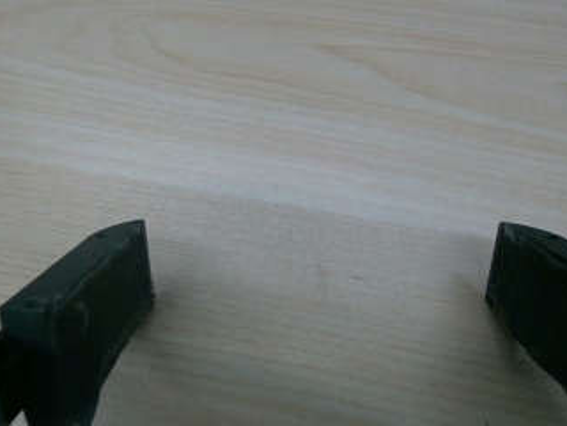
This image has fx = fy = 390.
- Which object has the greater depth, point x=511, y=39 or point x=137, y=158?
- Point x=511, y=39
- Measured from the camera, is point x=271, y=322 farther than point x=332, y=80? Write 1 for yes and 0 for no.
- 0
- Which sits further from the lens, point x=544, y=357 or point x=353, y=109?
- Point x=353, y=109
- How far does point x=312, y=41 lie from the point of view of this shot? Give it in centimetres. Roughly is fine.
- ~14 cm
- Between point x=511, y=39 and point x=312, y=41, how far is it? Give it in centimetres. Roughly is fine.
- ~7 cm
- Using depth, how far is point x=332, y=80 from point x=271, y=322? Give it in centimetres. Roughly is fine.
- ~8 cm
